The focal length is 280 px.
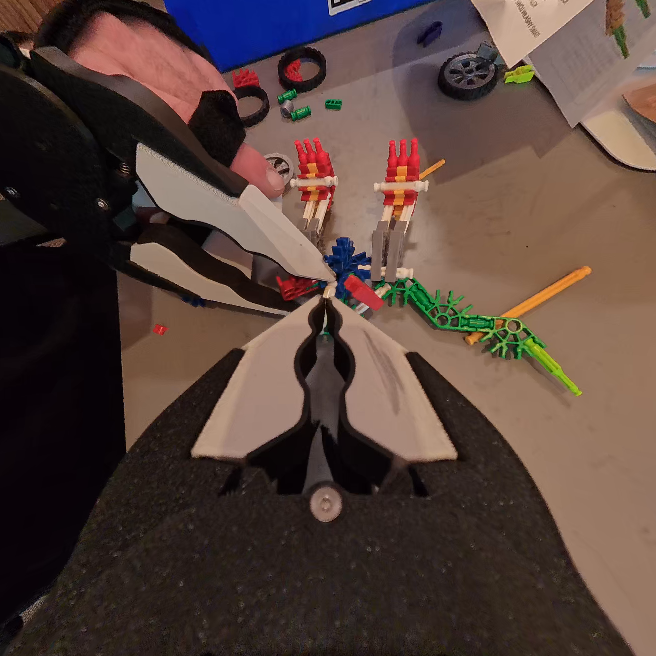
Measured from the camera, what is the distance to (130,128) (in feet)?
0.335

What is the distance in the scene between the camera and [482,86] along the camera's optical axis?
21.5 centimetres

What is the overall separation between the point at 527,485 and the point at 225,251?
0.183 m

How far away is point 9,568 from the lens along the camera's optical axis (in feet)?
0.627

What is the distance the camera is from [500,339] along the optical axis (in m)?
0.162

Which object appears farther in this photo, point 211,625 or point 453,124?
point 453,124

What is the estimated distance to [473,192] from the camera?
0.652 feet

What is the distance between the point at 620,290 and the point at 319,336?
18.5 cm

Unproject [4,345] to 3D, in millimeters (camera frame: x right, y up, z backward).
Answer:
(-215, -11, -183)

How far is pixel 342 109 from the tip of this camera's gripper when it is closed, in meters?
0.195

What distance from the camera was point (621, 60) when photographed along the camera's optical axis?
14.5 cm

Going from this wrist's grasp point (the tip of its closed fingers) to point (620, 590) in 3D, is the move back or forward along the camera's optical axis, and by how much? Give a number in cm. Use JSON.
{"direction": "back", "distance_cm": 2.3}

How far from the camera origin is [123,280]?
0.220m

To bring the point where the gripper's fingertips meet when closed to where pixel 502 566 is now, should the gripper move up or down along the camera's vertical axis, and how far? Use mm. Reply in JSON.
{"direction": "down", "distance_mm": 53}

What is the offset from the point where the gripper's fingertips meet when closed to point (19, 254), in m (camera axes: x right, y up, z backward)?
(-0.255, 0.046, -0.074)

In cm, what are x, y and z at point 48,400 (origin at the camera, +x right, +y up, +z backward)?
(-19.8, -5.1, -19.4)

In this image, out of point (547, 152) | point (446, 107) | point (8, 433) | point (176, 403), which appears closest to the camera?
point (176, 403)

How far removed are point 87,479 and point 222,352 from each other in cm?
16.5

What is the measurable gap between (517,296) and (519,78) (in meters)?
0.183

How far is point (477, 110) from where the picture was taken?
0.716ft

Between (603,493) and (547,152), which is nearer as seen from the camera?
(603,493)

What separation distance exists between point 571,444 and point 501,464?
0.425 feet

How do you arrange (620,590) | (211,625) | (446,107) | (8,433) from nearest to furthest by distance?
(211,625) < (620,590) < (8,433) < (446,107)

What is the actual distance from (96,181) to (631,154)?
0.314m

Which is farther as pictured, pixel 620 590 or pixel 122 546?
pixel 620 590

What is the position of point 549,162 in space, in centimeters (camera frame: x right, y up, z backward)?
(15.9, 11.8, -19.7)

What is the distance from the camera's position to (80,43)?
11.5 cm
